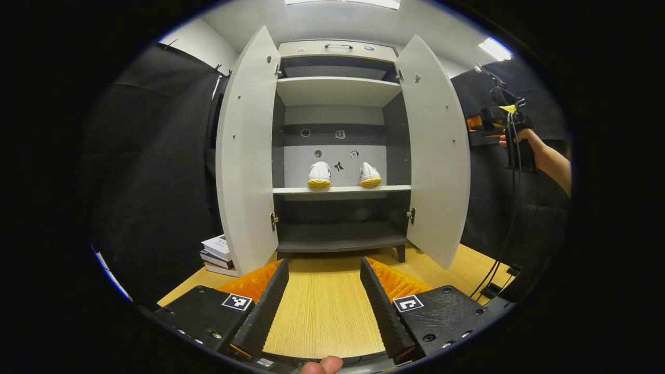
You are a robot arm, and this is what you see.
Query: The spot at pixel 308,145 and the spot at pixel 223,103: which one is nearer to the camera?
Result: The spot at pixel 223,103 is closer to the camera.
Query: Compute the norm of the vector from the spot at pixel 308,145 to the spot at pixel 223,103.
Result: About 520 millimeters, straight-line.
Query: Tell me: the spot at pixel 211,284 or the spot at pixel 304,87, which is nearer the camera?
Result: Closer: the spot at pixel 211,284
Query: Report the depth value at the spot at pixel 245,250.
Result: I'd say 293 millimeters.
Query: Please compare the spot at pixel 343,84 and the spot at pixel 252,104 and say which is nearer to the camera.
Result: The spot at pixel 252,104 is in front.
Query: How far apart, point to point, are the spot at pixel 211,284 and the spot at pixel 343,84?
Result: ~922 millimeters
